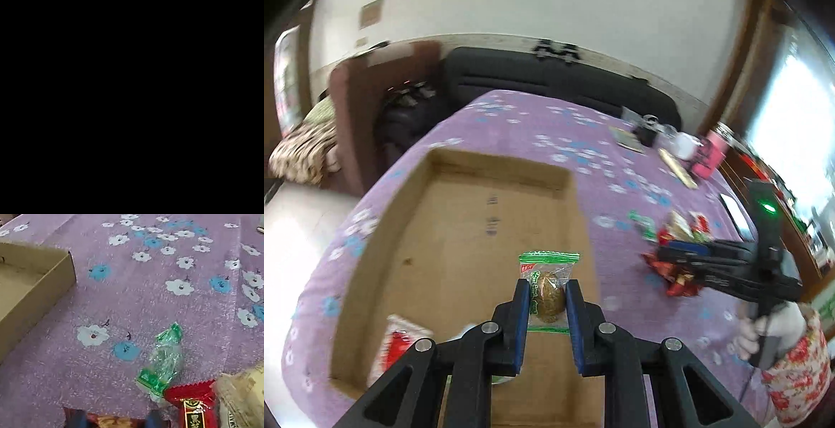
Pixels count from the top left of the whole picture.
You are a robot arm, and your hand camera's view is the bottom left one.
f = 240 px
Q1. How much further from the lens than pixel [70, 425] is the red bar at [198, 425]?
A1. 2.6 cm.

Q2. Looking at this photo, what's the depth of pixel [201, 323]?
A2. 19.3 cm.

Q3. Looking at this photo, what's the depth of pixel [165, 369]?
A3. 15.0 cm.

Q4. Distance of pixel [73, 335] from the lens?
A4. 19.4 cm.

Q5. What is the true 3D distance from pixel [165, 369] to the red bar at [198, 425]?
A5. 4.3 cm.

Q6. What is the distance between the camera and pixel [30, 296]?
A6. 18.3 cm.

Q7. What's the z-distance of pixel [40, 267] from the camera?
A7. 24.7 cm.

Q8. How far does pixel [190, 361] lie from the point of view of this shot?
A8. 16.9 cm.

